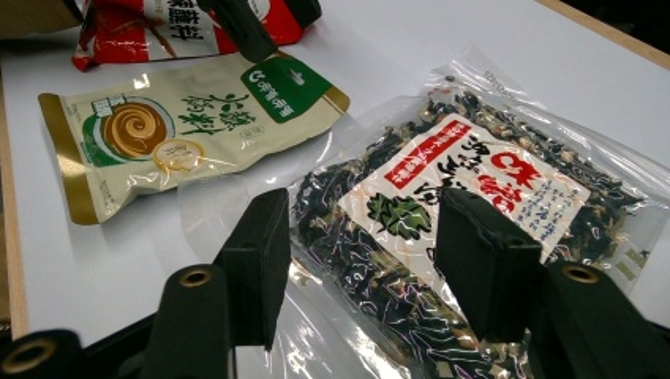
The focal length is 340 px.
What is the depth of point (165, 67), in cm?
28.8
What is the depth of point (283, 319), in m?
0.16
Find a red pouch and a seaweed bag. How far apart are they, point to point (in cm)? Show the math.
Red pouch: pixel (136, 30), depth ≈ 29.7 cm
Seaweed bag: pixel (191, 122), depth ≈ 24.5 cm
Gap in the image plane ≈ 11.5 cm
Depth gap = 29.7 - 24.5 = 5.2 cm
Straight-line distance = √(gap in the image plane² + depth gap²) = √(11.5² + 5.2²) = 12.6 cm
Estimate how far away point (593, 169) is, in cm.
21.7
